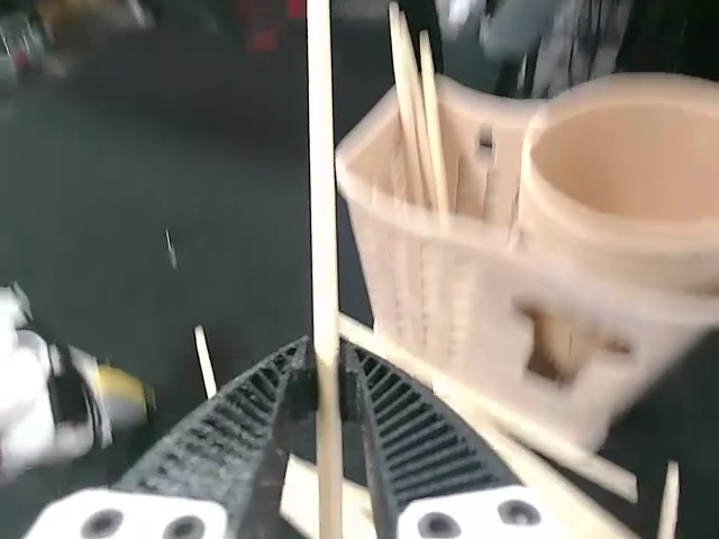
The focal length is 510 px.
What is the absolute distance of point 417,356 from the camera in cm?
31.2

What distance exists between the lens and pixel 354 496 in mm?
278

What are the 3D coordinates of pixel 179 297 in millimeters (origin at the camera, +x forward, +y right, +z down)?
(367, -125, 25)

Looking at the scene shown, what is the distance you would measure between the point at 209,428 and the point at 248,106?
433mm

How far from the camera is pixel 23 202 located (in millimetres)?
451

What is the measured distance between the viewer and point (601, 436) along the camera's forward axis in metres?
0.28

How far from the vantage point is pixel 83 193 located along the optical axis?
447mm

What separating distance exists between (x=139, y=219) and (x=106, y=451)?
18.7cm

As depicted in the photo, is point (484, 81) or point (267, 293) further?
point (484, 81)

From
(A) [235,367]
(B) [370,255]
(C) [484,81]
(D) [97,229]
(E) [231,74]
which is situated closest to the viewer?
(B) [370,255]

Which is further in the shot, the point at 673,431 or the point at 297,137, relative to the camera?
the point at 297,137

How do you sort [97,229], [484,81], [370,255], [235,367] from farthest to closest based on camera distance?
[484,81], [97,229], [235,367], [370,255]

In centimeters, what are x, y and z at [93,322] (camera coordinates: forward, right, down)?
(36.6, -18.6, 4.3)

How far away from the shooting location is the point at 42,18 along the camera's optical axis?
1.89 meters

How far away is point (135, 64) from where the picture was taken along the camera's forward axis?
0.55m

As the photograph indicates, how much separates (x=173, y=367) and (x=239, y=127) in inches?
9.18

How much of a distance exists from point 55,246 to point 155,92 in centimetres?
19.1

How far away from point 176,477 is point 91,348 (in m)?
0.31

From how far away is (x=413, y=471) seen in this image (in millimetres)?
86

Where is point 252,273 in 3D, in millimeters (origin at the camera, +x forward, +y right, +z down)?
(370, -73, 8)

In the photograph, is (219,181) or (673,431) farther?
(219,181)

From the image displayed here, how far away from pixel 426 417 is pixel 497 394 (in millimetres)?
212

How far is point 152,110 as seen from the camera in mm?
498
